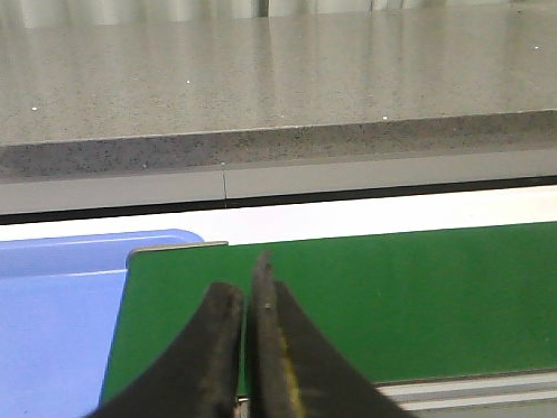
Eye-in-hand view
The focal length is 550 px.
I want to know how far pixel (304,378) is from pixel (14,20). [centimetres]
121.4 cm
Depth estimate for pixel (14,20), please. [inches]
42.6 in
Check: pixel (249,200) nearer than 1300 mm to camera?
yes
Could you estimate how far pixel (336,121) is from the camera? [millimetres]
596 mm
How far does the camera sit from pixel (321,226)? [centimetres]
59.0 cm
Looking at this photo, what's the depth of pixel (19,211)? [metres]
0.604 m
